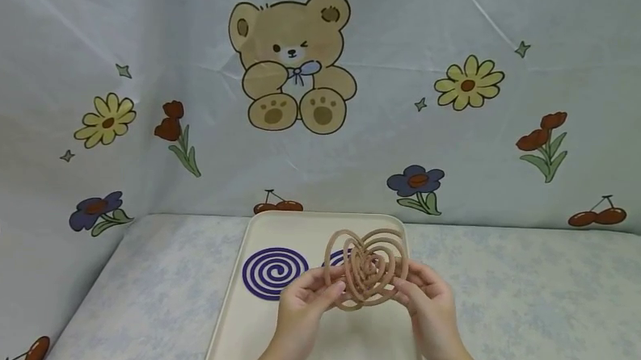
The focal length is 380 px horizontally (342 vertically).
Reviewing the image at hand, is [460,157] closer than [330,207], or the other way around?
[460,157]

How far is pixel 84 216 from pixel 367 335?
1.633 feet

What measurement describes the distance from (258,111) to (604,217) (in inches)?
26.98

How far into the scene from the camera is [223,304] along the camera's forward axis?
595mm

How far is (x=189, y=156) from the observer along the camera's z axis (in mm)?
670

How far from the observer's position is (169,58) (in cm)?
60.8

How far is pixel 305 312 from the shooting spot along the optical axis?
16.50 inches

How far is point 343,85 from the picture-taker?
0.58 meters

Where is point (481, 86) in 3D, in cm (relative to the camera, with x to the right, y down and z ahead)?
(22.1, -14.2, 53.3)

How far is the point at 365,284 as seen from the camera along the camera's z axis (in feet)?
1.53

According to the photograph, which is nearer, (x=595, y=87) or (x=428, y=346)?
(x=428, y=346)

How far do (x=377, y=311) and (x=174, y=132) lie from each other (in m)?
0.48

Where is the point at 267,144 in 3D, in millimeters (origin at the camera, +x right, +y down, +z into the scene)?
(-89, -66, 653)

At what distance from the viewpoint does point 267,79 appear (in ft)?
1.82

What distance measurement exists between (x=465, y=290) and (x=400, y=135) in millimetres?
307

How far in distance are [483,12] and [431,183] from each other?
305 mm

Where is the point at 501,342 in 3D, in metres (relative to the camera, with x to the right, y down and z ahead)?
(0.271, 0.268, 0.537)

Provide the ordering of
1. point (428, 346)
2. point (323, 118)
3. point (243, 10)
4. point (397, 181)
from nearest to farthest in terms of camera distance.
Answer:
1. point (428, 346)
2. point (243, 10)
3. point (323, 118)
4. point (397, 181)

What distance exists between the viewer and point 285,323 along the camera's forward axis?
421 mm

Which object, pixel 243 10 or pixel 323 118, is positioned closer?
pixel 243 10

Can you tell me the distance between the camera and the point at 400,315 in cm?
56.9

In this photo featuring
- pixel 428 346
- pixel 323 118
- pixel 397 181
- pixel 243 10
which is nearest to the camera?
pixel 428 346

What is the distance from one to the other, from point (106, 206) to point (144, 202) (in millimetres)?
104
